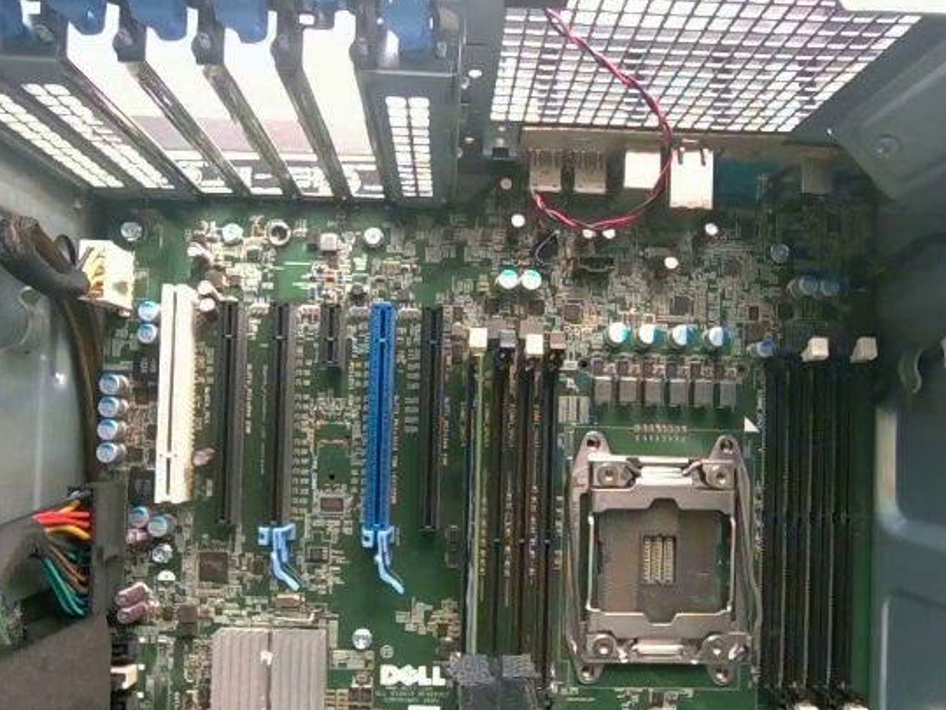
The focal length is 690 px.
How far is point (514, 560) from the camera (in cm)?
28.3
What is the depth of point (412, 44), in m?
0.175
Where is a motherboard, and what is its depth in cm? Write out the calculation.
Pixel: (419, 442)
Opposite edges: (123, 478), (869, 482)
Size in pixels = √((869 − 123)² + (482 − 478)²) = 746 px
Real size ≈ 31.0 cm
Depth = focal length × real size / size in pixels = 690 × 31.0 / 746 = 28.7 cm
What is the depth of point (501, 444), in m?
0.285
